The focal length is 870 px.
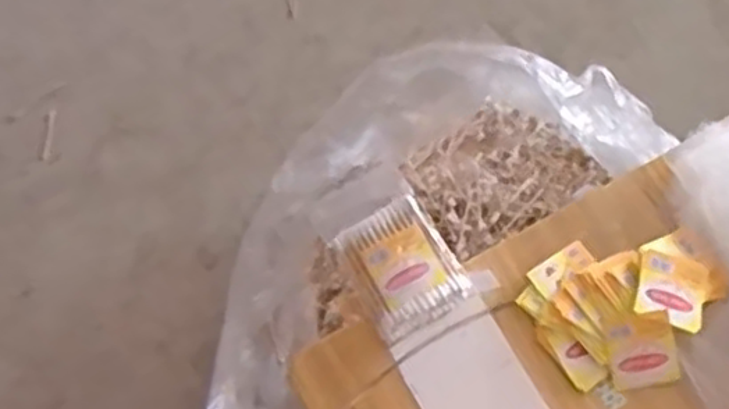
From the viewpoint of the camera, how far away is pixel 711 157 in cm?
50.3

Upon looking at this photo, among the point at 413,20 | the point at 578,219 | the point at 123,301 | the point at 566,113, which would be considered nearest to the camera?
the point at 578,219

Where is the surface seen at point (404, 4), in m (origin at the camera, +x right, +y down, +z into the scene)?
(0.058, -0.284, 1.236)

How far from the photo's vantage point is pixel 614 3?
116.8cm

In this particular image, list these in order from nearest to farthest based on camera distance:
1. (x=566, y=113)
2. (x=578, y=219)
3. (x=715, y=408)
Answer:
(x=715, y=408) < (x=578, y=219) < (x=566, y=113)

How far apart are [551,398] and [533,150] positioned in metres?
0.508

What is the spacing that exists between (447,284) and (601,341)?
0.094 meters

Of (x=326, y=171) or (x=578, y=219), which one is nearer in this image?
(x=578, y=219)

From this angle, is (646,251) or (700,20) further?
(700,20)

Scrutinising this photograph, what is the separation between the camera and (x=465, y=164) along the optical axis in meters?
0.938

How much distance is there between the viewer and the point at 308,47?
126.5 centimetres

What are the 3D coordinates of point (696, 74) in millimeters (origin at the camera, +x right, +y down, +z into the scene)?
(441, -173, 1112)

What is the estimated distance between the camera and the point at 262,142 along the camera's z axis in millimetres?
1137

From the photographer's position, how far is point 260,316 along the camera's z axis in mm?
925

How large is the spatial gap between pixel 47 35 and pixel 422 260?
977 mm

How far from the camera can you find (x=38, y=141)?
1195 mm

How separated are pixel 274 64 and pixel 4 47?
39.6cm

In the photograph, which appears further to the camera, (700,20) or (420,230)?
(700,20)

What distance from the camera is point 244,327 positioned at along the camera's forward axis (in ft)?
3.048

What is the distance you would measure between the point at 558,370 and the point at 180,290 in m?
0.694

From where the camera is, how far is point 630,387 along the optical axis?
0.476 m

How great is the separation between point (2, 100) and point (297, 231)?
560 millimetres

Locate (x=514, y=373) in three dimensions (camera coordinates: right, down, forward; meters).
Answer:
(0.086, 0.097, 0.496)
